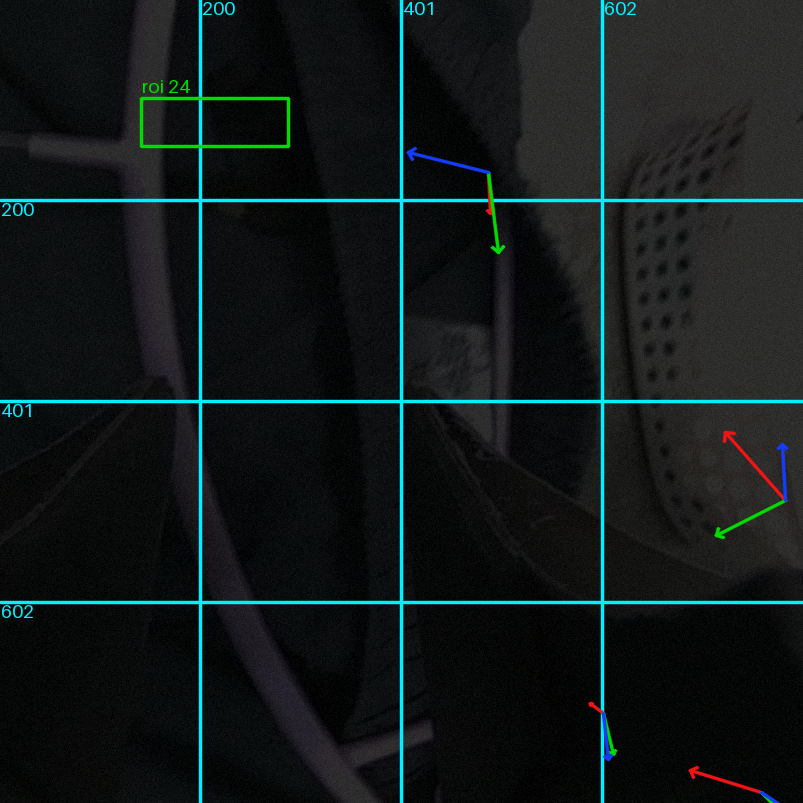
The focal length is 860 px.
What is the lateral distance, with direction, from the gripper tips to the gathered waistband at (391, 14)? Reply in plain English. Should be 2.3 cm to the right.
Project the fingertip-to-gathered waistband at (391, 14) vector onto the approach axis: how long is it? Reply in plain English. Roughly 12.4 cm ahead of the tips.
